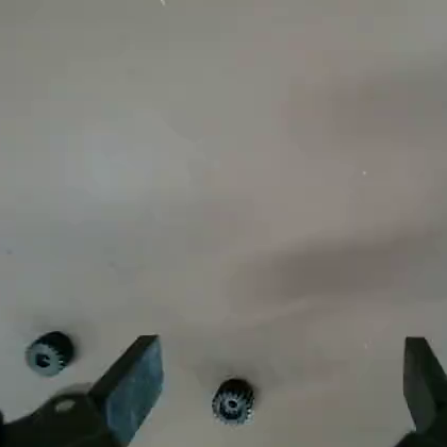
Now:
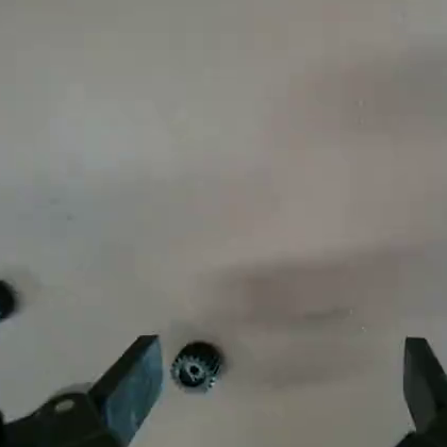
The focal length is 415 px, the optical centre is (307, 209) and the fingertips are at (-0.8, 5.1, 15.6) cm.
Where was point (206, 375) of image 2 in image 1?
[243, 407]
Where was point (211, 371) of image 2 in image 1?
[247, 405]
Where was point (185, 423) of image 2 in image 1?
out of view
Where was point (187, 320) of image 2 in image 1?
[223, 357]
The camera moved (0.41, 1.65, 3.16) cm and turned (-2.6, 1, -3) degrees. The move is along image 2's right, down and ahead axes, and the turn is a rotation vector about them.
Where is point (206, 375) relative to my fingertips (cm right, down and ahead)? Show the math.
Match in image 1: (243, 407)
Lens distortion: small
With the camera's turn undone = (243, 407) rotated by (2.6, -1, 3) degrees = (227, 381)
Shift in x = 227 - 206 = 21 px
Pixels from centre = 227 - 307 = -80 px
Depth = (focal length × move right - pixels from centre × move ahead) / shift = (415 × 0.41 - (-80) × 3.16) / 21 = (170.15 - (-252.8)) / 21 = 422.95 / 21 = 20.1 cm
Right of the camera = (x - centre x) × depth / focal length = (206 - 307) × 20.1 / 415 = -4.9 cm
Down from the camera = (y - centre y) × depth / focal length = (375 - 209) × 20.1 / 415 = 8.0 cm
Offset = (right, down, depth) - fingertips = (-4.9, 8.0, 20.1) - (-0.8, 5.1, 15.6) = (-4.1, 2.9, 4.5) cm
Would closing now pinch that exact spot? no
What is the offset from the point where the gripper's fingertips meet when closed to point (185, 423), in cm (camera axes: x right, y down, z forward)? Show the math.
Match in image 1: out of view, so can't triangulate
Depth by eye ≈ 21.1 cm
Right of the camera ≈ -6.3 cm
Down from the camera ≈ 11.0 cm
Offset = (right, down, depth) - fingertips = (-6.3, 11.0, 21.1) - (-0.8, 5.1, 15.6) = (-5.5, 5.9, 5.5) cm
Would closing now pinch that exact spot? no
